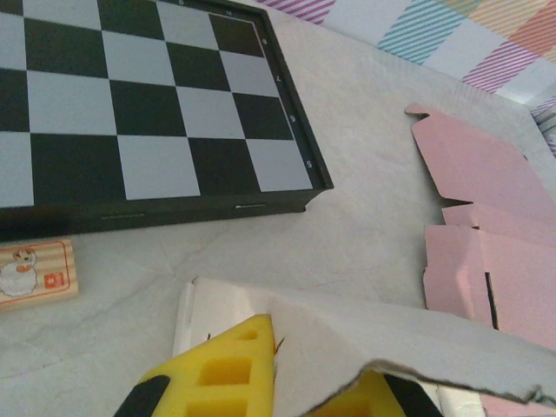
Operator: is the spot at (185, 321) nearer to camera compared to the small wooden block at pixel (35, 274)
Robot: nope
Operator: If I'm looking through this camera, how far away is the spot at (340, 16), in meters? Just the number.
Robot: 0.410
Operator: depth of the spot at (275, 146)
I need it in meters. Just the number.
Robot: 0.236
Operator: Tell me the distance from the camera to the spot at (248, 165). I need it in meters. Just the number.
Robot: 0.219
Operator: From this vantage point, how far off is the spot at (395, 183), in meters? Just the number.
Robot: 0.346
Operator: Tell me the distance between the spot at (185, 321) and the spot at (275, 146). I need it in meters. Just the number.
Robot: 0.127
